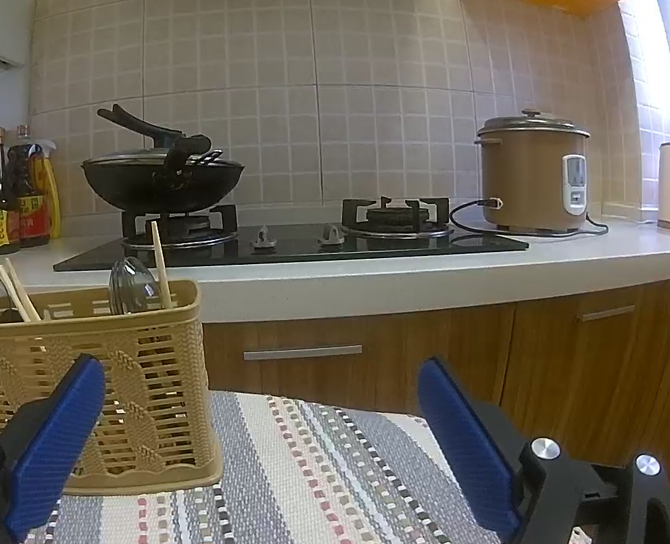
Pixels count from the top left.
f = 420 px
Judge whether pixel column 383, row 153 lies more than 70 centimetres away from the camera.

yep

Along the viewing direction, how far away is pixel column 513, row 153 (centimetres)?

80.1 centimetres

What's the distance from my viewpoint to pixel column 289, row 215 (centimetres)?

103.5 centimetres

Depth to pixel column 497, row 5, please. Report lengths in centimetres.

101.4 centimetres

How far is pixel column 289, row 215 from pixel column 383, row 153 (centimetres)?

29.4 centimetres

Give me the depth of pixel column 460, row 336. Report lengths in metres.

0.536 metres

